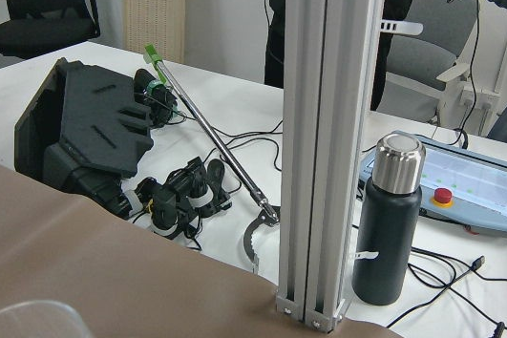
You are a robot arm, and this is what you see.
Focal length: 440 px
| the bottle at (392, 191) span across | 0.07 meters |
